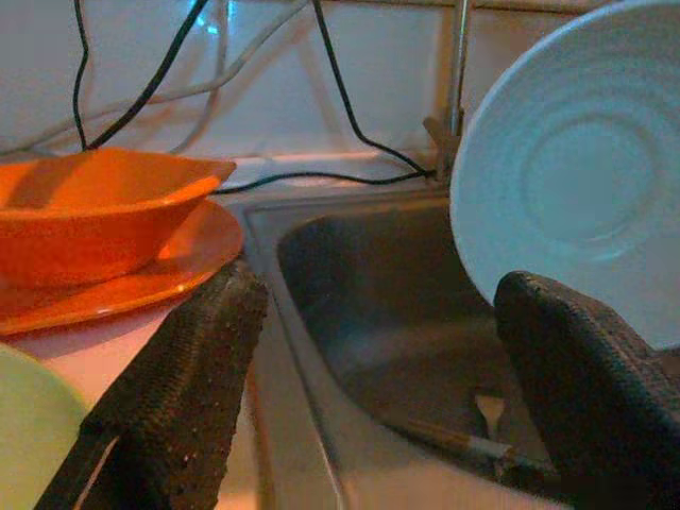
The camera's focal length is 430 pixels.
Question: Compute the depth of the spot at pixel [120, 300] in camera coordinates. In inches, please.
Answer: Its depth is about 9.4 inches.

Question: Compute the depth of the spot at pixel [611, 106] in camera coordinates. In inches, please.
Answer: Its depth is about 8.7 inches.

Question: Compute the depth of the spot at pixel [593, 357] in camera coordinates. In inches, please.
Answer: Its depth is about 2.7 inches.

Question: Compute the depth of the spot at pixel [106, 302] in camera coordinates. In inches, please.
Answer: Its depth is about 9.3 inches.

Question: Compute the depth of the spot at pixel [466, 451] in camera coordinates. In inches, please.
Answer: Its depth is about 15.0 inches.

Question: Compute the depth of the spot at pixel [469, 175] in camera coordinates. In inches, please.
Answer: Its depth is about 8.4 inches.

